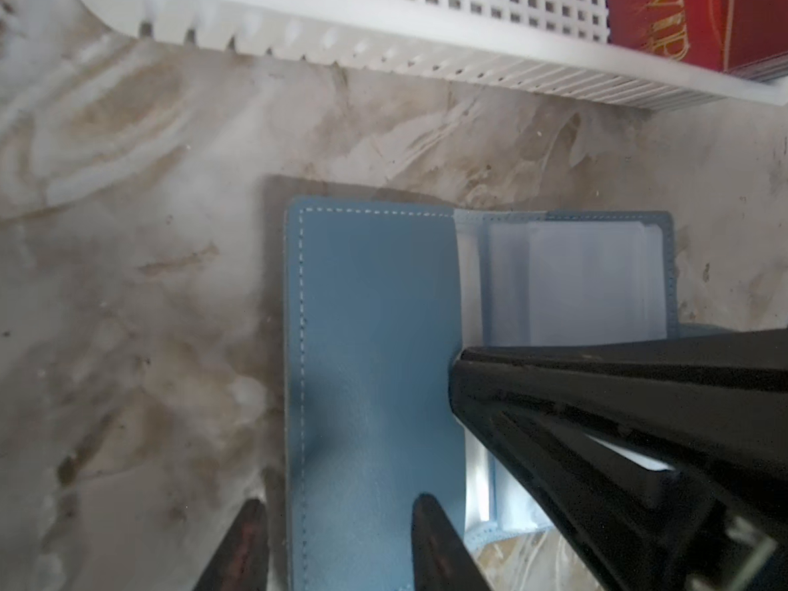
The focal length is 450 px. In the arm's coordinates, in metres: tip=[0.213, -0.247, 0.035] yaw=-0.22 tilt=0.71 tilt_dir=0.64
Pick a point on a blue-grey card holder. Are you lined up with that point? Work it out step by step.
Blue-grey card holder: pixel (366, 335)
Where the gripper would land if lowered vertically: (298, 495)
Error right in the image ≈ 0.019 m
Error up in the image ≈ 0.036 m
Image right, in the arm's axes = (cos(yaw), sin(yaw)) = (cos(-0.22), sin(-0.22)) = (0.976, -0.218)
Image up, in the arm's axes = (-sin(yaw), cos(yaw)) = (0.218, 0.976)
Move = error right · image right + error up · image up = 0.019 · (0.976, -0.218) + 0.036 · (0.218, 0.976) = (0.026, 0.031) m
Goal = tip + move = (0.213, -0.247) + (0.026, 0.031) = (0.239, -0.216) m
Distance to move = √(0.026² + 0.031²) = 0.040 m
Lined up (within 0.02 m)? 0.040 ≥ 0.02, so no
